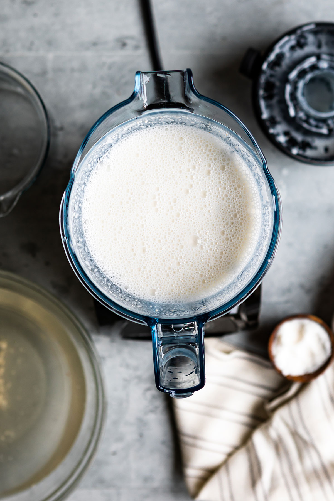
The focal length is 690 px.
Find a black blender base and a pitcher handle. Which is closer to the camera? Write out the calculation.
Black blender base: at (211, 328), depth: about 62.3 cm
Pitcher handle: at (179, 358), depth: about 49.2 cm
Depths: 49.2 < 62.3
Closer to the camera: pitcher handle
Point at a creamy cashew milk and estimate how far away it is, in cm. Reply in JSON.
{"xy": [171, 213], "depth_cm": 50.8}
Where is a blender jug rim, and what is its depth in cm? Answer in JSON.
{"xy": [152, 317], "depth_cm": 50.6}
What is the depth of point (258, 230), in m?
0.509
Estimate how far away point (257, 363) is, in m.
0.675
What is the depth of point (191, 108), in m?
0.514
